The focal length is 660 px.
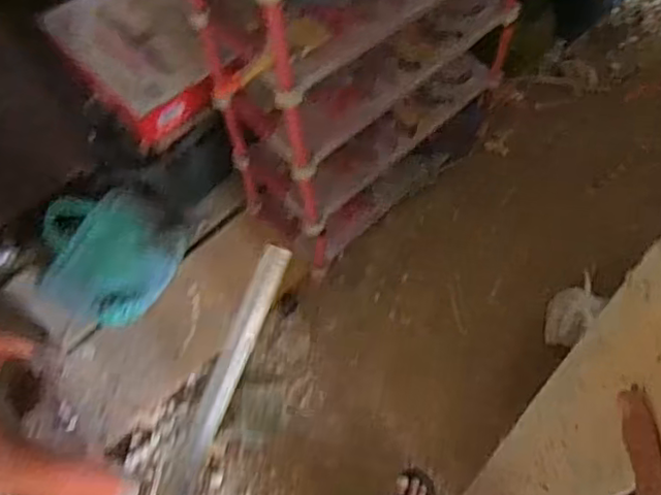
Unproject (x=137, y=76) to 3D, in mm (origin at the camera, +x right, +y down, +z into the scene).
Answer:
(-412, -379, 1459)

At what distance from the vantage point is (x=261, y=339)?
1546 millimetres

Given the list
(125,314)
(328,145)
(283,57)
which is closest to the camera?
(283,57)

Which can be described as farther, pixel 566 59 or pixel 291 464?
pixel 566 59

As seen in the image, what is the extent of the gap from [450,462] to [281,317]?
1.590 ft

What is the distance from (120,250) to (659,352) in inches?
55.87

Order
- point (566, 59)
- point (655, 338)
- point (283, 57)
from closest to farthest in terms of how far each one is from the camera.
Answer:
point (655, 338) → point (283, 57) → point (566, 59)

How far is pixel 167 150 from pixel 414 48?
602 mm

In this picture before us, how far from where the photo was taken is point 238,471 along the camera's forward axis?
144.5 centimetres

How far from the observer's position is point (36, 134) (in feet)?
5.461

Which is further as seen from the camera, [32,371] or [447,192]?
[447,192]

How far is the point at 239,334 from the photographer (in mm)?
664

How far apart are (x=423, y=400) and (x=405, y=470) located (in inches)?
6.17

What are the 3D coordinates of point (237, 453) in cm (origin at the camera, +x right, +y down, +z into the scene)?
(-18.0, 41.1, 145.4)

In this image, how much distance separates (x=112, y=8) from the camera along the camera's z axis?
1564 millimetres

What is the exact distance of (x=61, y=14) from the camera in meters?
1.541

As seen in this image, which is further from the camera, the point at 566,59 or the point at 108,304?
the point at 566,59

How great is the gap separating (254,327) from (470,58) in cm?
107.9

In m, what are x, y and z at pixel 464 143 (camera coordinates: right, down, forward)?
(0.367, -0.285, 1.731)

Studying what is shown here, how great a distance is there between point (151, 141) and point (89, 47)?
0.302m

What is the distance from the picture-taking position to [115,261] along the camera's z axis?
164.1cm

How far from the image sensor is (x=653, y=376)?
1.427 ft

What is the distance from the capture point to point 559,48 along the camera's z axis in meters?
1.795
